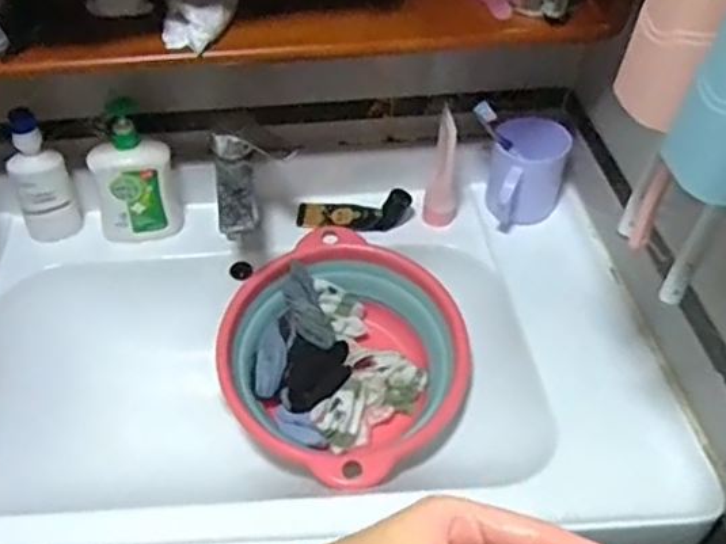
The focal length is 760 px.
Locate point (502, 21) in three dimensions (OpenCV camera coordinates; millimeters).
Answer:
(138, -255, 786)

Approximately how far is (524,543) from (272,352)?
2.041ft

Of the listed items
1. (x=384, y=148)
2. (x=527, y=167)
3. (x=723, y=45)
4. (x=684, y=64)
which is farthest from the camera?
(x=384, y=148)

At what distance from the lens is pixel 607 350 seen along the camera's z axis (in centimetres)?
83.7

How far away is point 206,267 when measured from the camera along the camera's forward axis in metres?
0.957

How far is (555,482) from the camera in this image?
72.1cm

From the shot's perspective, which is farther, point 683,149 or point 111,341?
point 111,341

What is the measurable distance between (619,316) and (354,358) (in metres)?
0.296

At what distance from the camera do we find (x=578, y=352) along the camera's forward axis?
2.756 feet

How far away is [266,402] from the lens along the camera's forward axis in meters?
0.889

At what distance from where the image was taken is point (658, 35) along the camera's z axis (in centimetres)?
47.4

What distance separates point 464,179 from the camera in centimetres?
100.8

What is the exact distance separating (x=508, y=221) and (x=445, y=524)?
2.133 ft

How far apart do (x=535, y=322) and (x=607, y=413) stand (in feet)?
0.443

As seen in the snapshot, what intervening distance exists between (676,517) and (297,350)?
0.420 metres

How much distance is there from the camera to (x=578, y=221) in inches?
38.09

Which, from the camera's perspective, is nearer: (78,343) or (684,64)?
(684,64)

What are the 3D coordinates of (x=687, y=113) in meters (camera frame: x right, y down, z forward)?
(0.178, -0.089, 0.449)

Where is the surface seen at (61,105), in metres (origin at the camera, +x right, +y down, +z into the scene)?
(-0.388, -0.215, 0.928)

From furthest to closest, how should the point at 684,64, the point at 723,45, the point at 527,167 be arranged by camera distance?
the point at 527,167 > the point at 684,64 > the point at 723,45

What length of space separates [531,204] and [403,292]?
0.186m

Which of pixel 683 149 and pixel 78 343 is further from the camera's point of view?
pixel 78 343

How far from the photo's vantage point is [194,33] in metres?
0.704
